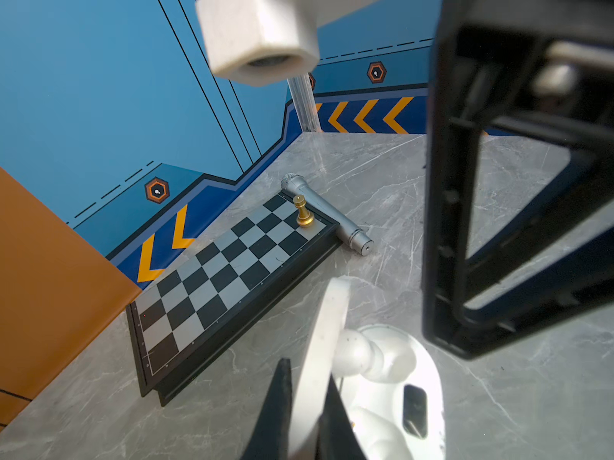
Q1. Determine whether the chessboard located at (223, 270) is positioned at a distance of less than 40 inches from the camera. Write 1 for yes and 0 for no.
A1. 1

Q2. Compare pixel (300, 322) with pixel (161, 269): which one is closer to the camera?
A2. Looks like pixel (300, 322).

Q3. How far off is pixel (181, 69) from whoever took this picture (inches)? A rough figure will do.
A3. It's 19 inches away.

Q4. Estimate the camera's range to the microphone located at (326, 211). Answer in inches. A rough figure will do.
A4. It's 16 inches away.

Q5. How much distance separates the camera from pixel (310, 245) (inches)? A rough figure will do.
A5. I'd estimate 15 inches.

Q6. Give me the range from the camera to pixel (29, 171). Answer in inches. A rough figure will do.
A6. I'd estimate 14 inches.

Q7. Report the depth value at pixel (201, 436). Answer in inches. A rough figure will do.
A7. 11 inches, roughly.

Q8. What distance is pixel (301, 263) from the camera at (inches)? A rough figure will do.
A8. I'd say 15 inches.

